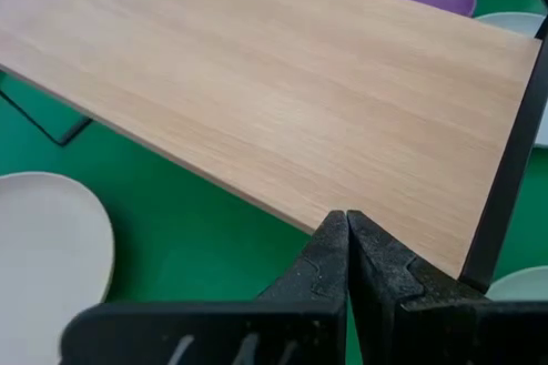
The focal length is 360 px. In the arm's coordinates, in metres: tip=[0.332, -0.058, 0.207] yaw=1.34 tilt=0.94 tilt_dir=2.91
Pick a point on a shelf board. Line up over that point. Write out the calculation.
Shelf board: at (290, 89)
Where the gripper would land: (336, 288)
Offset right in the picture: about -0.025 m
Offset up in the picture: about 0.120 m
Picture right, in the arm's axes = (cos(yaw), sin(yaw)) = (cos(1.34), sin(1.34)) = (0.229, 0.973)
Picture up, in the arm's axes = (-sin(yaw), cos(yaw)) = (-0.973, 0.229)
Move = offset right * picture right + offset up * picture up = -0.025 * (0.229, 0.973) + 0.120 * (-0.973, 0.229) = (-0.122, 0.003) m
New position = tip + move = (0.332, -0.058) + (-0.122, 0.003) = (0.210, -0.055) m
Length of the move = sqrt((-0.122)^2 + 0.003^2) = 0.122 m
Lined up already (within 0.02 m)? 0.122 >= 0.02, so no
